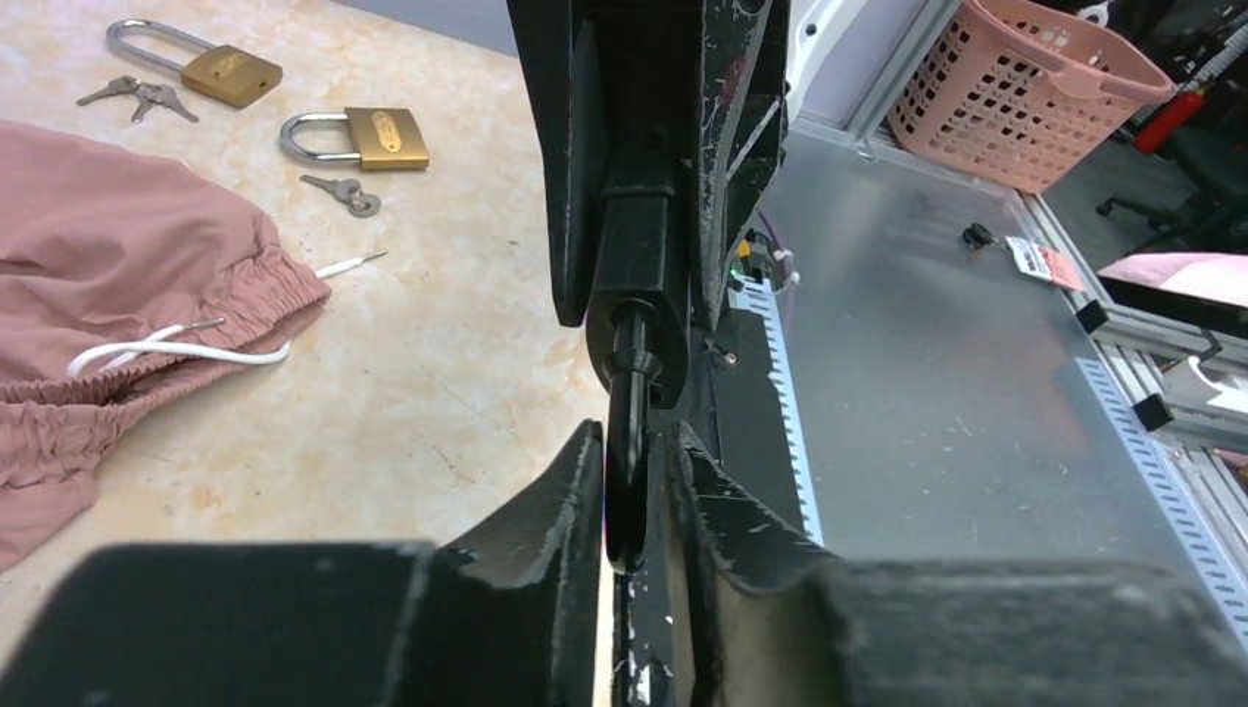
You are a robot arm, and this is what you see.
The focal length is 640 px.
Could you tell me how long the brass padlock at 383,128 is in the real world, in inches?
4.0 in.
